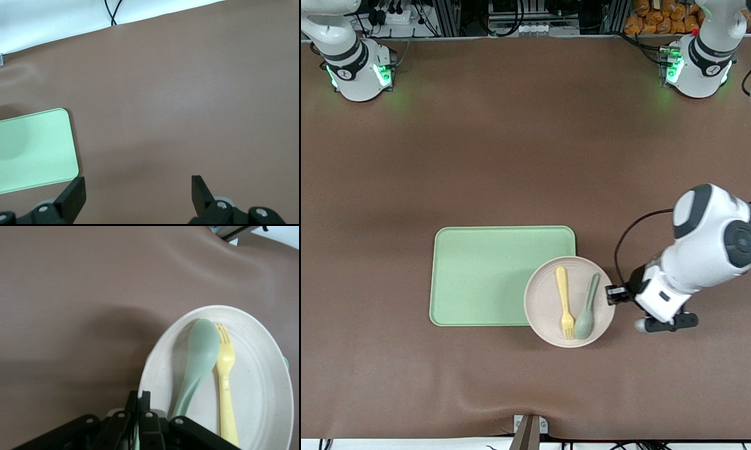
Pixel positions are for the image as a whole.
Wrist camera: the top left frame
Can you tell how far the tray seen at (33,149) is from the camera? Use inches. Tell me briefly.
Depth: 26.2 inches.
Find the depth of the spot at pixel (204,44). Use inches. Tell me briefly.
Depth: 25.1 inches.
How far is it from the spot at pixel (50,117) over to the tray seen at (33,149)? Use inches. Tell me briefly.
That's roughly 5.3 inches.
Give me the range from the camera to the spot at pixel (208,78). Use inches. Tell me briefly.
Maybe 24.9 inches.
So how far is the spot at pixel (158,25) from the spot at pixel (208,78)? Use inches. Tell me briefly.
Roughly 10.2 inches in a straight line.
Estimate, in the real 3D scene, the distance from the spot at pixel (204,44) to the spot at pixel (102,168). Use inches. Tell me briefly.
About 22.8 inches, straight-line.
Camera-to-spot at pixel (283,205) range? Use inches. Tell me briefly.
Approximately 23.9 inches.
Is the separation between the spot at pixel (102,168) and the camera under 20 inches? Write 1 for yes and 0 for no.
0
